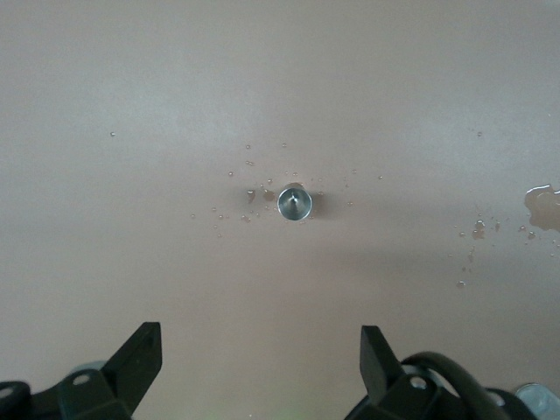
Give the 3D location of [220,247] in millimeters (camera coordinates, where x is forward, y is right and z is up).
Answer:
(611, -113, -60)

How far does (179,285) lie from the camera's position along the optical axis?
62.5 centimetres

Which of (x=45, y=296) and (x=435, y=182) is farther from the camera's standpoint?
(x=45, y=296)

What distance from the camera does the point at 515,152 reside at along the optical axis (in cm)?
57.1

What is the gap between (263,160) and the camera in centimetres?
58.3

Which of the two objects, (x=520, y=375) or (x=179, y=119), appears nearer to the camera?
(x=179, y=119)

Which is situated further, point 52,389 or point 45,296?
point 45,296

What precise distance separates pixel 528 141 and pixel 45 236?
0.866 meters

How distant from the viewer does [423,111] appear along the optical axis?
22.16 inches

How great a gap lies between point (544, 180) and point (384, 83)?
0.324 metres

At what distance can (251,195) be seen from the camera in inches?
23.38

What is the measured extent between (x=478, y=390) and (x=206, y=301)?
0.578m

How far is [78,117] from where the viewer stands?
1.896 ft

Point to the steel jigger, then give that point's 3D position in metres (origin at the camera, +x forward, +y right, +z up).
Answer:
(294, 203), at (0.482, 0.017, 0.015)

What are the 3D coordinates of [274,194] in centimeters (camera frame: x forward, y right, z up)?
(59.3, -1.4, 3.3)

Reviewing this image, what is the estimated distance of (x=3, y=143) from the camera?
1.930 ft

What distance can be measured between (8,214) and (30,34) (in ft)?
1.027

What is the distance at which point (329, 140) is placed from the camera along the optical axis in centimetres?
57.5
